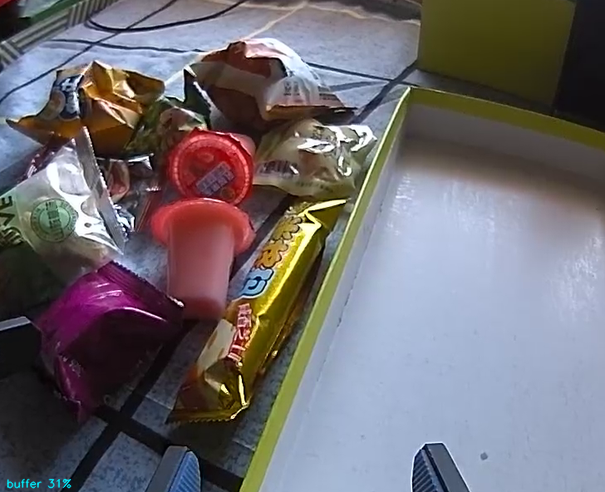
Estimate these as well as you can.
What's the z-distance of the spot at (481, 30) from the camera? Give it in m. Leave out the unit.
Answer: 0.365
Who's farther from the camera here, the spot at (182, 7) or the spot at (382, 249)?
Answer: spot at (182, 7)
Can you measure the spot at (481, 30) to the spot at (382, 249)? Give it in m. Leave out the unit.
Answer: 0.235
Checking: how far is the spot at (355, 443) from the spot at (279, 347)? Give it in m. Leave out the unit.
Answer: 0.052
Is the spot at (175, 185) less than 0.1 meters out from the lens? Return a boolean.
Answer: false
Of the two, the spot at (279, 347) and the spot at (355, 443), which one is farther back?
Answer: spot at (279, 347)
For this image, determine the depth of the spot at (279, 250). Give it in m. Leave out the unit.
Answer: 0.219
